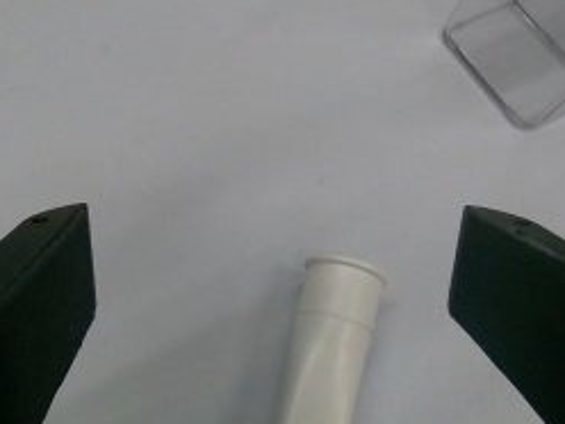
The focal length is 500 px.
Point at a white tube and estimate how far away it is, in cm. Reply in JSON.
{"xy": [326, 377], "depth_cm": 14.0}
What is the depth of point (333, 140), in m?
0.19
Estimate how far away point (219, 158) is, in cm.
18.8
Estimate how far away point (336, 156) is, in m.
0.19
